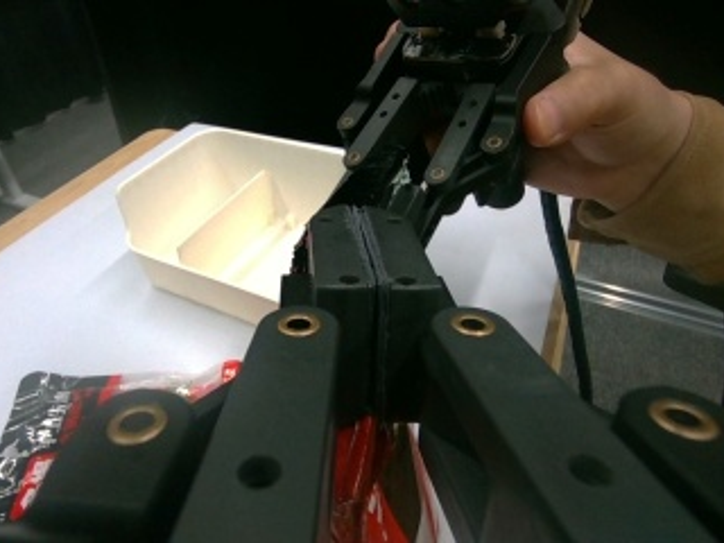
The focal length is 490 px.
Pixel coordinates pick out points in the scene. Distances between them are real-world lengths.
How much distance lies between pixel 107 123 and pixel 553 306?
2.39 metres

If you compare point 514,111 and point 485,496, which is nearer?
point 485,496

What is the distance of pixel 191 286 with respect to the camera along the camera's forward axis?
1.258ft

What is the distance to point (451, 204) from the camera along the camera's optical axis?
188 millimetres

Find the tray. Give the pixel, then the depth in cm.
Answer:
(218,222), 40.8 cm

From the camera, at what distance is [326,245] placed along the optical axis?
10.0cm

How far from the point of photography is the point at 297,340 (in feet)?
0.24

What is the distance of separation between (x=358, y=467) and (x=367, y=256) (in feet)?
0.13

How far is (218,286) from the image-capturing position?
361 mm

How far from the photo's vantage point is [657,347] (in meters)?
1.25

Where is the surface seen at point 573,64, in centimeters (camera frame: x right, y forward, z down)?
(8.7, 21.0, -8.6)

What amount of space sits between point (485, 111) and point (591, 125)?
5.2cm

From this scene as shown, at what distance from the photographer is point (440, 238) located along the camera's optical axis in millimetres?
477

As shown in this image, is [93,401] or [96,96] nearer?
[93,401]

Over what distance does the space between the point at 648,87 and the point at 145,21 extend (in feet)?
4.91

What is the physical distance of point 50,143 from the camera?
2065 mm

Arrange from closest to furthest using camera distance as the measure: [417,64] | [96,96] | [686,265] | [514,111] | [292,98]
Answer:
1. [514,111]
2. [417,64]
3. [686,265]
4. [292,98]
5. [96,96]

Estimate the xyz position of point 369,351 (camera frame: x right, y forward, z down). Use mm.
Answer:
(1, 89, 14)
